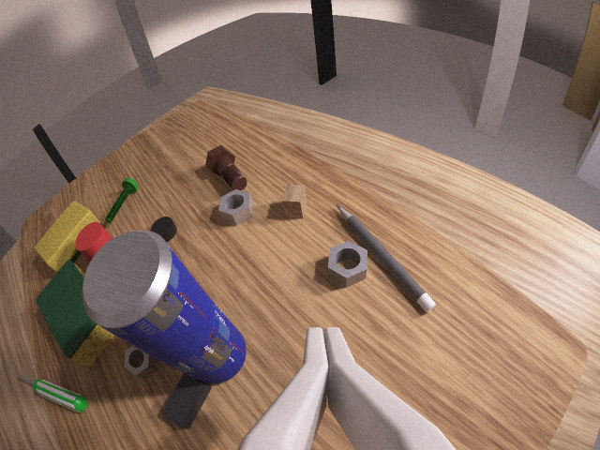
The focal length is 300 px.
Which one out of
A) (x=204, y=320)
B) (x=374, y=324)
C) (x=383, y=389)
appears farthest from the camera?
(x=374, y=324)

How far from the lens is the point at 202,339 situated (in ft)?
0.498

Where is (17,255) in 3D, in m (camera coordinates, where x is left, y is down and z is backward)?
(0.443, 0.048, -0.323)

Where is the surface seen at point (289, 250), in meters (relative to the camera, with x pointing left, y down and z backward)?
(0.010, 0.024, -0.279)

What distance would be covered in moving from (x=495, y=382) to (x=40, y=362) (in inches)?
17.20

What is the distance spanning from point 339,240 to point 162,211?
210 millimetres

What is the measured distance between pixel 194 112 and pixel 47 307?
387 millimetres

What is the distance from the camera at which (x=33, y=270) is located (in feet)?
0.984

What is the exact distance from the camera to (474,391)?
0.177 metres

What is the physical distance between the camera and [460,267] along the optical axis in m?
0.245

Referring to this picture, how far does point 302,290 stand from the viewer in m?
0.252

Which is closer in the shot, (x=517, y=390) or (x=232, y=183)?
(x=517, y=390)

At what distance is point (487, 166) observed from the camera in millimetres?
1544

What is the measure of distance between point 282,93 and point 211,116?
6.768 ft

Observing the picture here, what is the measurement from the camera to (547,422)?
14.3 centimetres

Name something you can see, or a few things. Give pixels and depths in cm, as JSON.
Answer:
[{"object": "nut", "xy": [344, 254], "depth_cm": 26.0}, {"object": "can", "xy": [160, 307], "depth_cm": 11.5}, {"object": "pen", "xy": [389, 262], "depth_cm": 24.8}, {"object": "cap", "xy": [164, 228], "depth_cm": 30.0}, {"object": "block", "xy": [186, 401], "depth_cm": 18.8}]

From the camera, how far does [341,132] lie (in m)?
0.388

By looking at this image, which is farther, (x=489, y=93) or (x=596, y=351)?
(x=489, y=93)
